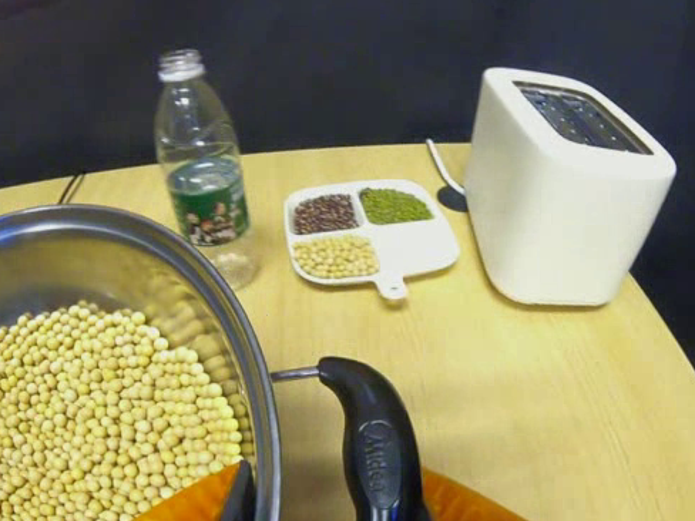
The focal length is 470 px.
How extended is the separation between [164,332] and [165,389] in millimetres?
33

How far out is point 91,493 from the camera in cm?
15.9

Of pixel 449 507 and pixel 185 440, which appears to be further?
pixel 185 440

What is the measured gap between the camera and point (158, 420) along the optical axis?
0.184 metres

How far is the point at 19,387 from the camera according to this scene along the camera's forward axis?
19.0 cm

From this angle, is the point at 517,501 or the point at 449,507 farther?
the point at 517,501

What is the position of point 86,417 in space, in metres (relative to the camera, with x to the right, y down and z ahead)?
(-0.121, 0.081, 0.181)

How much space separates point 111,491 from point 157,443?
0.112 ft

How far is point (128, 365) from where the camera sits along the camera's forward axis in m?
0.204

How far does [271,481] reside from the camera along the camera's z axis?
4.50 inches

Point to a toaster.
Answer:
(561, 188)

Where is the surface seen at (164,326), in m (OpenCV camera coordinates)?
(-0.087, 0.035, 0.211)

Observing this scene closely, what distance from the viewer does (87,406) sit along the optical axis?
0.186 meters

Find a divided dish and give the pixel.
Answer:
(372, 231)

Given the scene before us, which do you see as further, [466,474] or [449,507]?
[466,474]

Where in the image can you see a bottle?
(201, 167)

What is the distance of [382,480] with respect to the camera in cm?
11.5

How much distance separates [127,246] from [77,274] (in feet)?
0.164

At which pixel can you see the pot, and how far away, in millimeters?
(27, 275), 213 millimeters

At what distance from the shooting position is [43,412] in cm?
18.1

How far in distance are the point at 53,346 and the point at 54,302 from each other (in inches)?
1.23

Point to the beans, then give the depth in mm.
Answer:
(70, 430), 176 mm
